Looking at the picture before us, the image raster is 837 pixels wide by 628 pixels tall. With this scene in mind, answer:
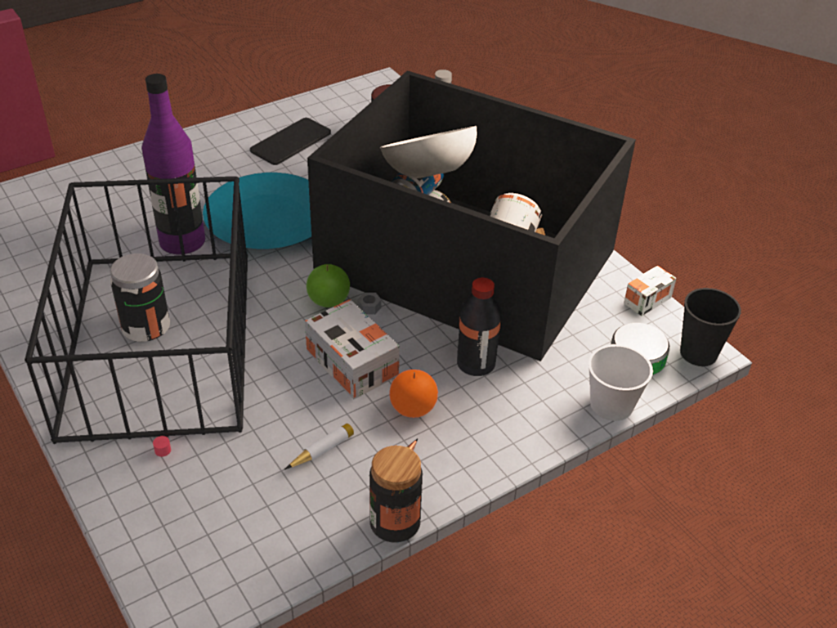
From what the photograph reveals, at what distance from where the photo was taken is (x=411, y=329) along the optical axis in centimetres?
155.3

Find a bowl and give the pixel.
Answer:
[431,153]

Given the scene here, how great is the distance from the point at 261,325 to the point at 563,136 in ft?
1.82

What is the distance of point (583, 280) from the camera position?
1.57 meters

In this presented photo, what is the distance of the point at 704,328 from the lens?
1.45 metres

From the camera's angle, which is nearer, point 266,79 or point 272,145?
point 272,145

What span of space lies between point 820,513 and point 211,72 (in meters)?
2.65

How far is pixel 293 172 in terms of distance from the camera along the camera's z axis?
1.85m

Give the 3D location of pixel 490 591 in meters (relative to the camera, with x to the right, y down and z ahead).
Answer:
(0.159, 0.610, 2.244)

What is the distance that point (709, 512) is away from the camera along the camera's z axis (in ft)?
7.93

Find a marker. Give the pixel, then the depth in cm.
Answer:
(323, 445), 135.9 cm

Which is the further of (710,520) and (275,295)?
(710,520)

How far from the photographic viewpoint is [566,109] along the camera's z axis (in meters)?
3.74

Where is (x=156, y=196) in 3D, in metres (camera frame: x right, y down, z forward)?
(-0.410, -0.184, 1.598)

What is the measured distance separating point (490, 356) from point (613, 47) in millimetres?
2950

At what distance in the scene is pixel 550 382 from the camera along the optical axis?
1479 millimetres

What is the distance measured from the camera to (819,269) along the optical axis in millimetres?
3097

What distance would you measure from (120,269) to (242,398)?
0.26 metres

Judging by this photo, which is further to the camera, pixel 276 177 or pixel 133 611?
pixel 276 177
